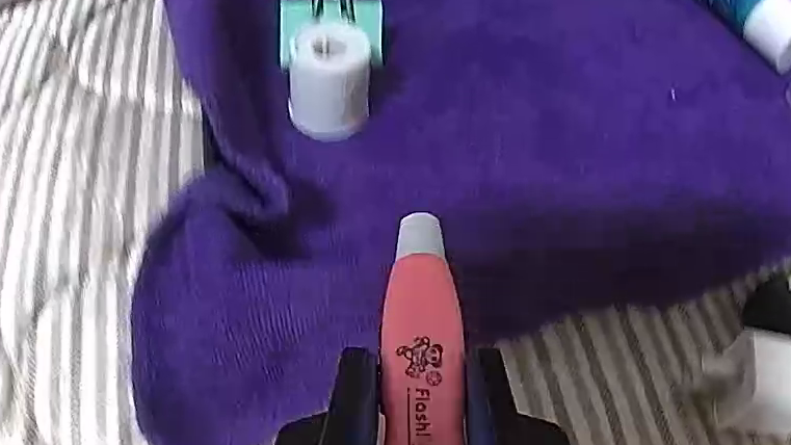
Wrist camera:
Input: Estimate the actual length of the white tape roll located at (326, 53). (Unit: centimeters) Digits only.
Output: 4.4
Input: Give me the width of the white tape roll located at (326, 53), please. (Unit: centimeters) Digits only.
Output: 2.7
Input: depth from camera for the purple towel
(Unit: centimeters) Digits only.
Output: 24.2
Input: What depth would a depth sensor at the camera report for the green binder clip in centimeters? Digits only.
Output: 24.1
